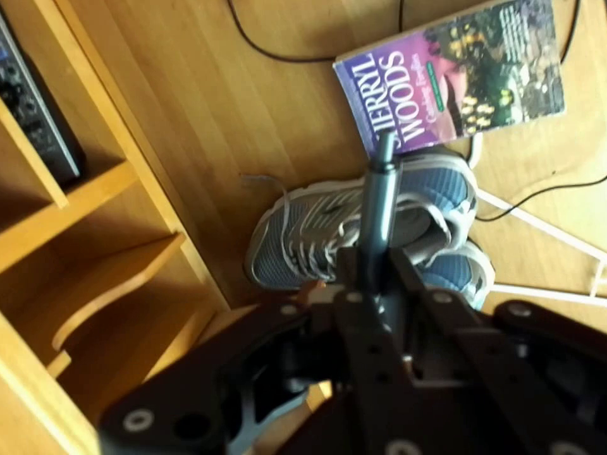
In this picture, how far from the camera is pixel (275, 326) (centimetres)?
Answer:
I'd say 11.3 centimetres.
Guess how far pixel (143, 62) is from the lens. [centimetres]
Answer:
Roughly 50.1 centimetres from the viewpoint.
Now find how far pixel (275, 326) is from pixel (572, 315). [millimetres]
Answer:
Just about 505 millimetres.
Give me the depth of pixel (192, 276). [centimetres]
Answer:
About 41.2 centimetres from the camera.
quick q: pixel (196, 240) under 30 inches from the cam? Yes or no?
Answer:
yes
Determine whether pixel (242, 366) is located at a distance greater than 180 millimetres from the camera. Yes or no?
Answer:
no
